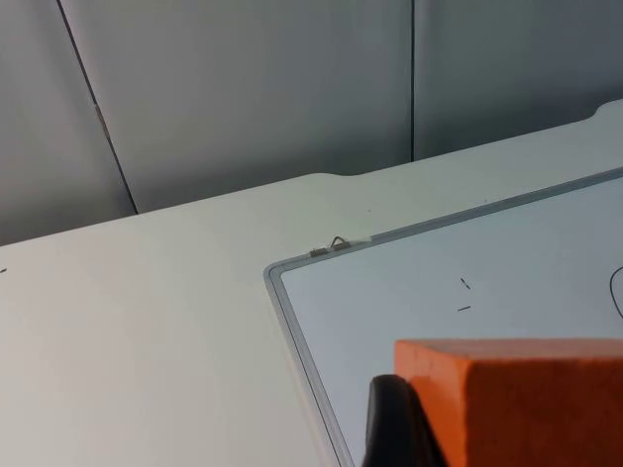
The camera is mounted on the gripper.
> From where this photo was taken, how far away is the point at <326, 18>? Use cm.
74.0
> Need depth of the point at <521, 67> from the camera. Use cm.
84.6
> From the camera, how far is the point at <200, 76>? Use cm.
75.2
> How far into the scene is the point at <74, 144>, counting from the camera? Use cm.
77.2
